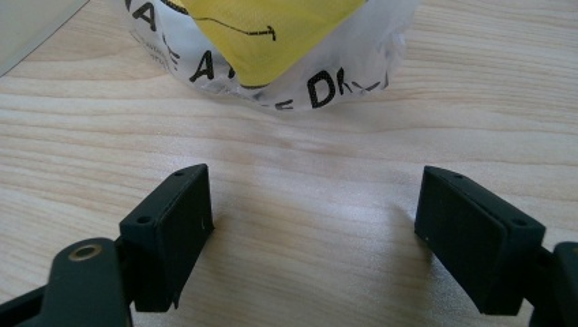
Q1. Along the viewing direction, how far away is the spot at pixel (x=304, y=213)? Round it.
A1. It's about 11 cm away.

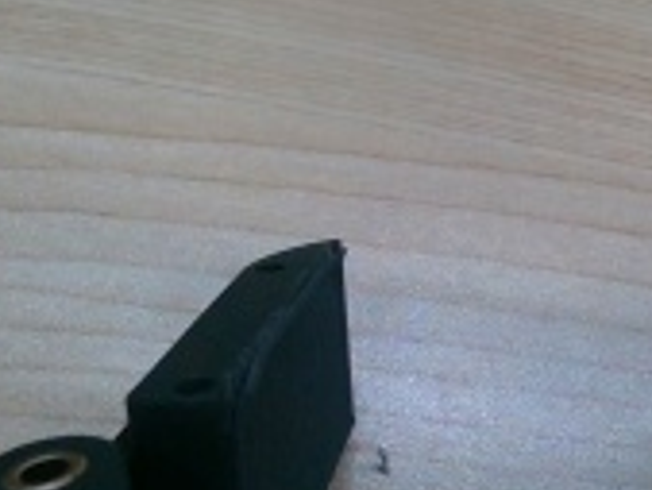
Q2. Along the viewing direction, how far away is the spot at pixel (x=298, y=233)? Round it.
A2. It's about 13 cm away.

